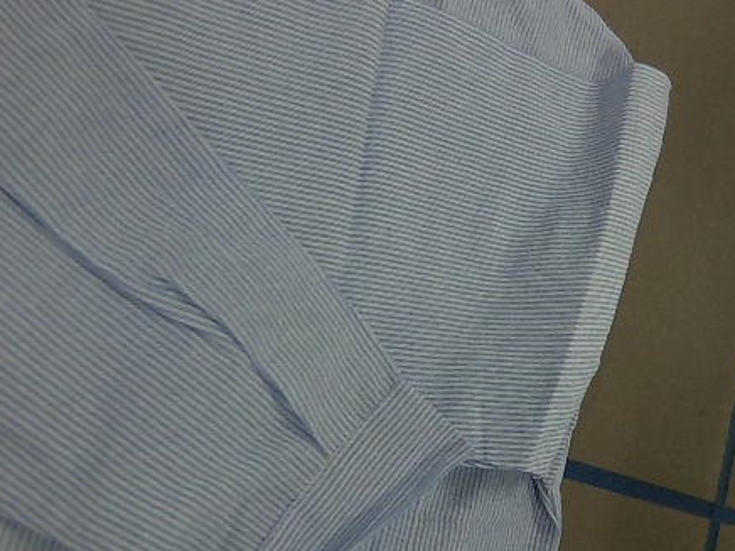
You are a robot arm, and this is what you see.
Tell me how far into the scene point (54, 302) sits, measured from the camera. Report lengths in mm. Maybe 256 mm.
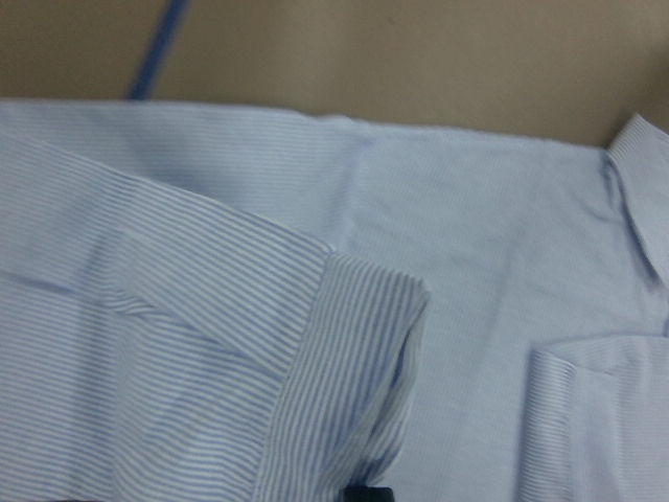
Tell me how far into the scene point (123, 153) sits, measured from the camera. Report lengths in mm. Maybe 252 mm.
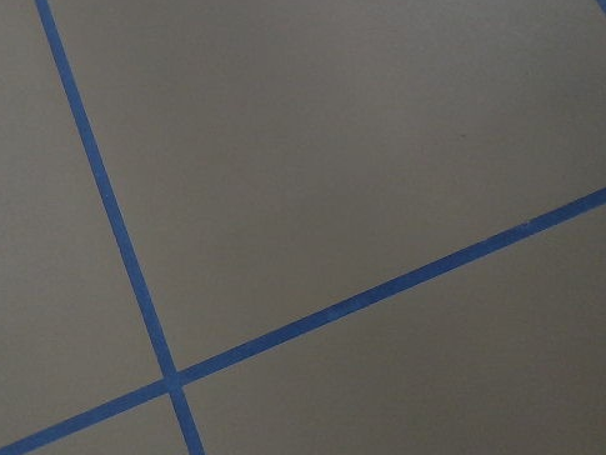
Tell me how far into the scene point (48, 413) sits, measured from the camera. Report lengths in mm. Maybe 398 mm.
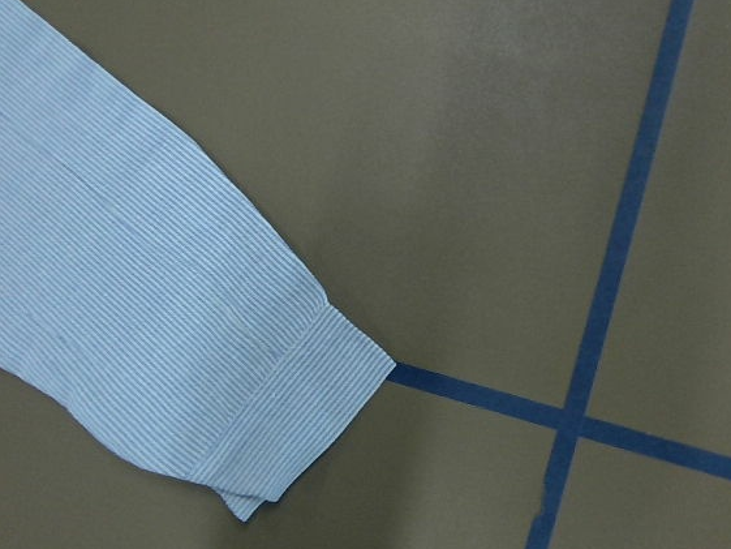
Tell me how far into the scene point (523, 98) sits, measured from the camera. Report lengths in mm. Maybe 288 mm.
